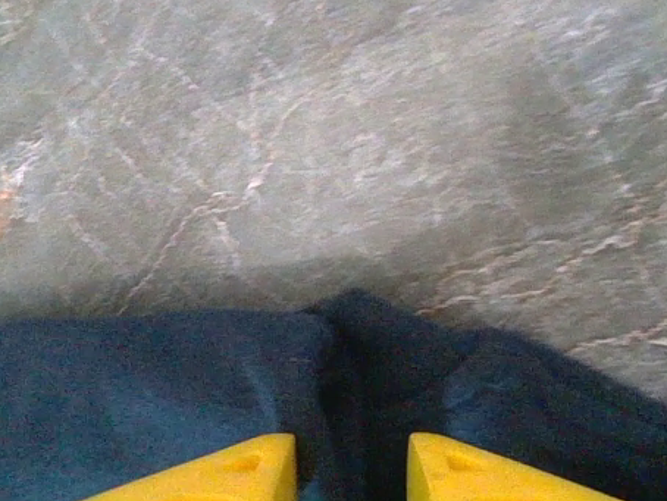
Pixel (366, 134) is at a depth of 111 millimeters.
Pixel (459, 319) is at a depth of 113 millimeters.
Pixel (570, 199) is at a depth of 100 millimeters.
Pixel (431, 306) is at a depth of 114 millimeters.
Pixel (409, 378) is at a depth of 111 millimeters.
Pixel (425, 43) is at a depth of 103 millimeters.
